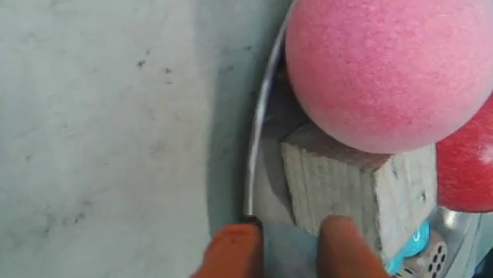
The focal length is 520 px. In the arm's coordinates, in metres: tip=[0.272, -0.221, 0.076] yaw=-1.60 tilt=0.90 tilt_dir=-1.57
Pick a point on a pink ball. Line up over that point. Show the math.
Pink ball: at (395, 33)
Going straight down, the gripper lands at: (101, 164)
Offset right in the picture ≈ 0.062 m
Offset up in the picture ≈ 0.041 m
Picture right, in the arm's axes = (cos(yaw), sin(yaw)) = (cos(-1.60), sin(-1.60)) = (-0.029, -1.000)
Picture up, in the arm's axes = (-sin(yaw), cos(yaw)) = (1.000, -0.029)
Move = offset right · picture right + offset up · picture up = 0.062 · (-0.029, -1.000) + 0.041 · (1.000, -0.029) = (0.039, -0.063) m
Target = tip + move = (0.272, -0.221) + (0.039, -0.063) = (0.311, -0.284) m
Length of the move = √(0.039² + (-0.063)²) = 0.074 m
Lined up before the move (within 0.02 m)? 0.074 ≥ 0.02, so no
